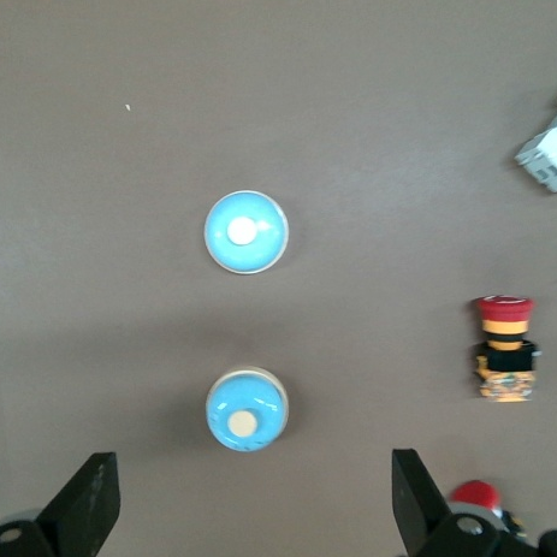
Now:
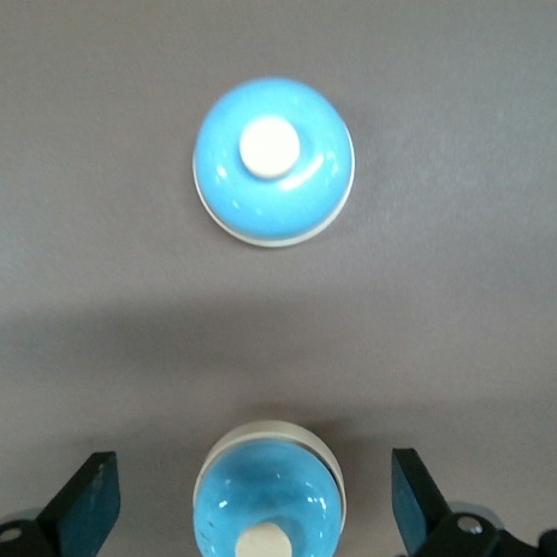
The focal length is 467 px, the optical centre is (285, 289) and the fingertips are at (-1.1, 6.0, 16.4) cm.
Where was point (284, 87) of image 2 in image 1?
[248, 200]
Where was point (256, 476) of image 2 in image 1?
[238, 390]
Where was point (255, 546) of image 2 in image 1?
[238, 421]
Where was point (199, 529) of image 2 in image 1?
[210, 417]
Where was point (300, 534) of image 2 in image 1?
[260, 417]
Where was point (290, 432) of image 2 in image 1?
[256, 370]
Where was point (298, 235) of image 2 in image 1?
[260, 268]
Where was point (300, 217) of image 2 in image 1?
[258, 261]
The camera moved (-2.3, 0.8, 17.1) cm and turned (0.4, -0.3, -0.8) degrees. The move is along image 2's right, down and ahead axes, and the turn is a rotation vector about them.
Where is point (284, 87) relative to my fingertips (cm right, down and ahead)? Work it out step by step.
In image 1: (248, 200)
Lens distortion: small
Corrected for the turn = (248, 200) rotated by (-0.4, 0.3, 0.8) degrees = (252, 203)
Shift in y = 203 - 87 = 116 px
Pixels from centre = 203 - 289 = -86 px
Depth = (focal length · move down - pixels from centre · move ahead) / shift = (467 · 0.8 - (-86) · 17.1) / 116 = (373.6 - (-1470.6)) / 116 = 1844.2 / 116 = 15.9 cm
Right of the camera = (x - centre x) · depth / focal length = (284 - 285) · 15.9 / 467 = 0.0 cm
Down from the camera = (y - centre y) · depth / focal length = (87 - 289) · 15.9 / 467 = -6.9 cm
From the fingertips = (right, down, depth) - fingertips = (0.0, -6.9, 15.9) - (-1.1, 6.0, 16.4) = (1.1, -12.9, -0.5) cm
Between the fingers? no
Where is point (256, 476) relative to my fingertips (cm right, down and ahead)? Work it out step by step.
In image 1: (238, 390)
Lens distortion: small
Corrected for the turn = (238, 390) rotated by (-0.4, 0.3, 0.8) degrees = (239, 393)
Shift in y = 393 - 476 = -83 px
Pixels from centre = 393 - 289 = 104 px
Depth = (focal length · move down - pixels from centre · move ahead) / shift = (467 · 0.8 - 104 · 17.1) / (-83) = (373.6 - 1778.4) / (-83) = -1404.8 / (-83) = 16.9 cm
Right of the camera = (x - centre x) · depth / focal length = (256 - 285) · 16.9 / 467 = -1.0 cm
Down from the camera = (y - centre y) · depth / focal length = (476 - 289) · 16.9 / 467 = 6.8 cm
From the fingertips = (right, down, depth) - fingertips = (-1.0, 6.8, 16.9) - (-1.1, 6.0, 16.4) = (0.1, 0.8, 0.5) cm
Between the fingers? maybe
